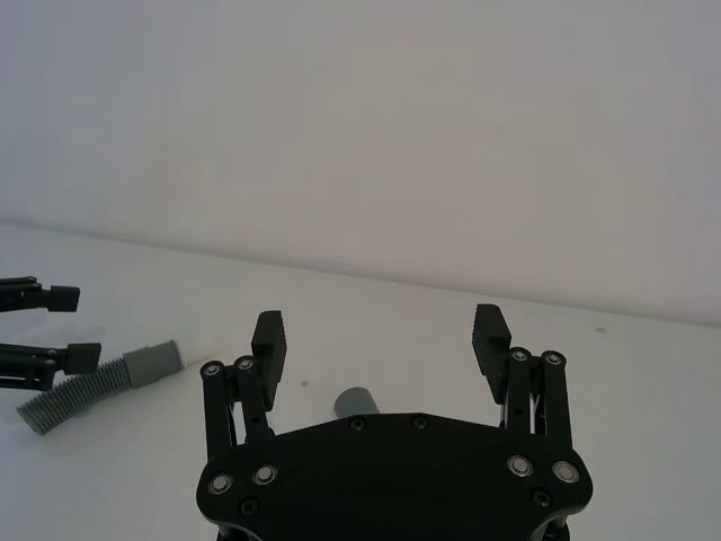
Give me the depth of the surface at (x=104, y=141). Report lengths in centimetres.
Maybe 50.1 centimetres.

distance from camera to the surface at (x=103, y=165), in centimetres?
Around 51.9 centimetres.

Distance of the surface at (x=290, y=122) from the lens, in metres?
It's about 0.441 metres away.

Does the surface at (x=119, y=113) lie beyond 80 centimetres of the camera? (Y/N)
N.

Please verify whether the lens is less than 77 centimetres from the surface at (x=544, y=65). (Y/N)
Y.

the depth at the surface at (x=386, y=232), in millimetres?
That's 474 millimetres.

